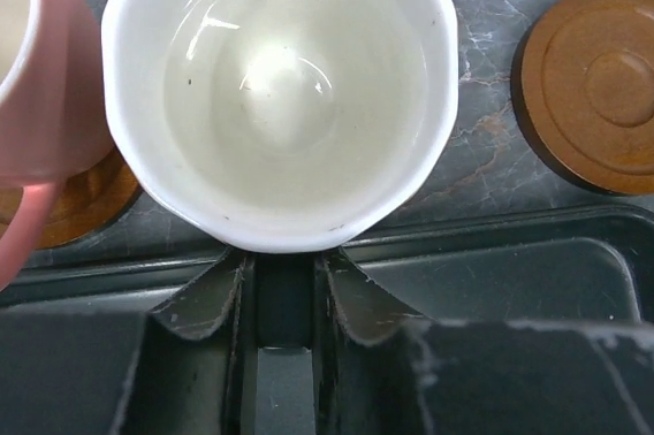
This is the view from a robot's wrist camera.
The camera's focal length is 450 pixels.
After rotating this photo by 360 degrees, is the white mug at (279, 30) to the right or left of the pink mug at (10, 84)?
right
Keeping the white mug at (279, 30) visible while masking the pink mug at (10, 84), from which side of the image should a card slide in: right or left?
left
